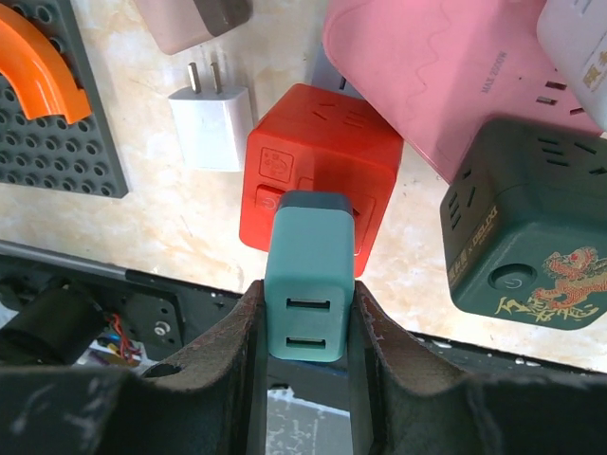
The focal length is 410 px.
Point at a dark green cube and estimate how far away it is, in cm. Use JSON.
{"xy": [559, 239], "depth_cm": 12.4}
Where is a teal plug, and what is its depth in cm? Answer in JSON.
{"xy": [310, 256], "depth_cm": 12.0}
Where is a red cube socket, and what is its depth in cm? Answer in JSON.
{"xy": [324, 146], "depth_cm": 15.6}
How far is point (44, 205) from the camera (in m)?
0.329
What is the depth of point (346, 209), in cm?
13.2
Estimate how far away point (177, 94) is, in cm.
22.7
